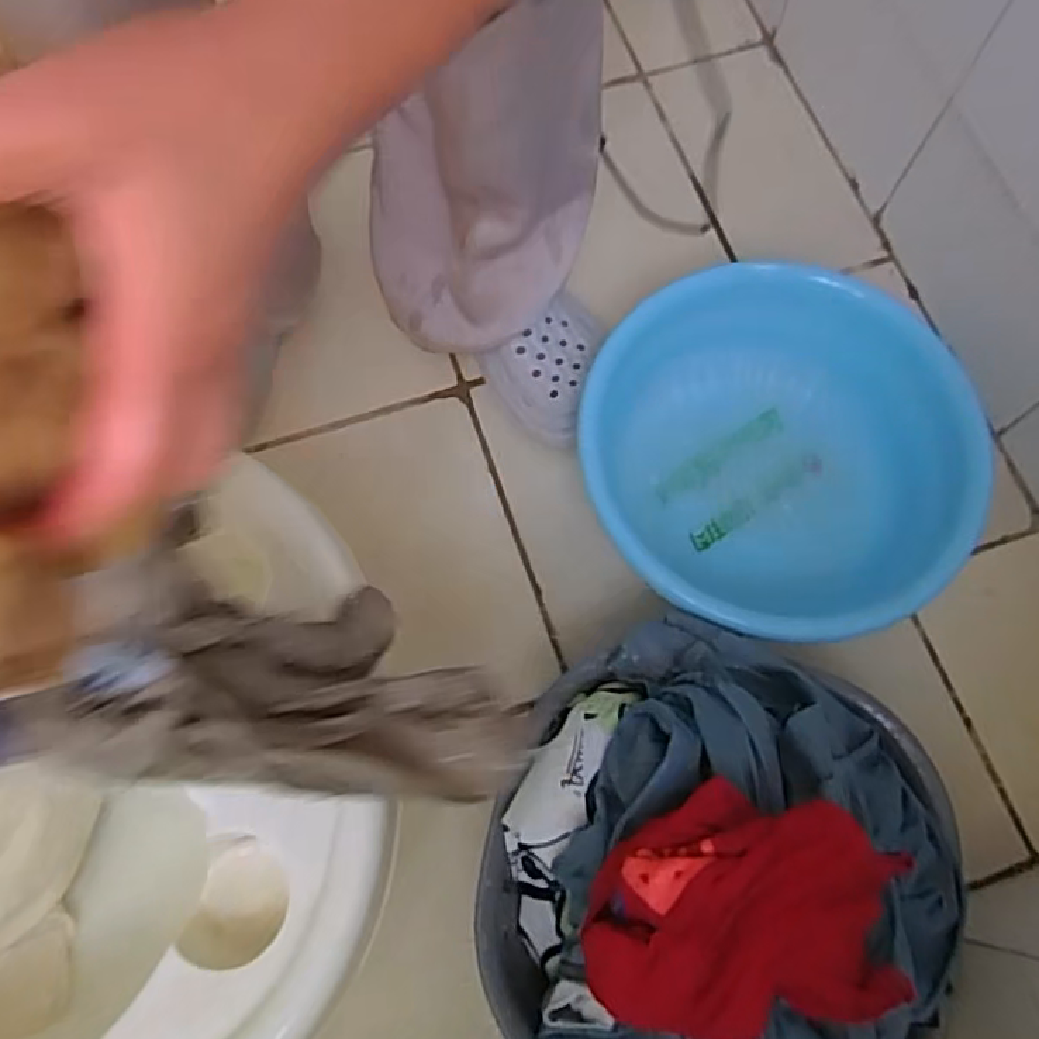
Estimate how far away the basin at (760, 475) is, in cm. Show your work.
Edge pixels: (577, 452), (992, 452)
Actual size ≈ 35.0 cm
Apparent size = 992 - 577 = 415 px
Focal length ≈ 850 px
Depth = focal length · actual size / apparent size = 850 · 35.0 / 415 = 71.7 cm
